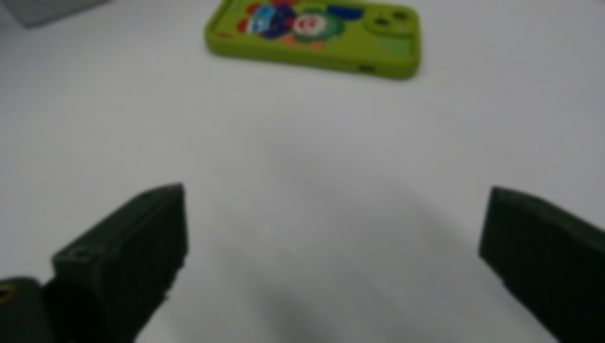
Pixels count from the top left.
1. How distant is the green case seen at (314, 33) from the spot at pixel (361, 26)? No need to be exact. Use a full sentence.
The distance from the spot at pixel (361, 26) to the green case seen at (314, 33) is 4 cm.
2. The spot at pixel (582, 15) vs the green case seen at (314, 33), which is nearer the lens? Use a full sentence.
Between the green case seen at (314, 33) and the spot at pixel (582, 15), the nearer to the camera turns out to be the green case seen at (314, 33).
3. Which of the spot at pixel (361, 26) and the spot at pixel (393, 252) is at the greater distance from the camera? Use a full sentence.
For the spot at pixel (361, 26) versus the spot at pixel (393, 252), the deeper object is the spot at pixel (361, 26).
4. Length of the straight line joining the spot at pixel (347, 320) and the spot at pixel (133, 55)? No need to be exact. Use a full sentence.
The spot at pixel (347, 320) and the spot at pixel (133, 55) are 22 cm apart.
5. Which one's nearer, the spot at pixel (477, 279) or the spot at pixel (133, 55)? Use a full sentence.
Of the two, the spot at pixel (477, 279) and the spot at pixel (133, 55), the one nearest the camera is the spot at pixel (477, 279).
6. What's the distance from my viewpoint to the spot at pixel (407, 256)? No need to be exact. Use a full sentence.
The spot at pixel (407, 256) sits 14 cm from the camera.
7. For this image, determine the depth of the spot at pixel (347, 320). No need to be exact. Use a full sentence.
Measured from the camera, the spot at pixel (347, 320) is 12 cm away.
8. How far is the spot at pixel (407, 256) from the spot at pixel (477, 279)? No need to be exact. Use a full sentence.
The Euclidean distance from the spot at pixel (407, 256) to the spot at pixel (477, 279) measures 3 cm.
